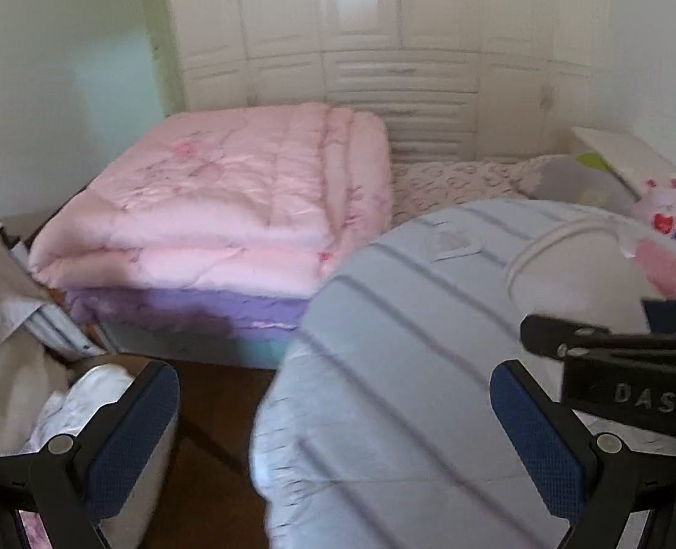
In the comparison between pixel (x=227, y=153) and pixel (x=137, y=459), the closer to the camera is pixel (x=137, y=459).
The depth at pixel (x=262, y=124) is 121.9 cm.
Pixel (x=300, y=510) has a depth from the camera of 19.4 cm.
Measured from the camera, pixel (x=356, y=58) is 162.2 cm away.
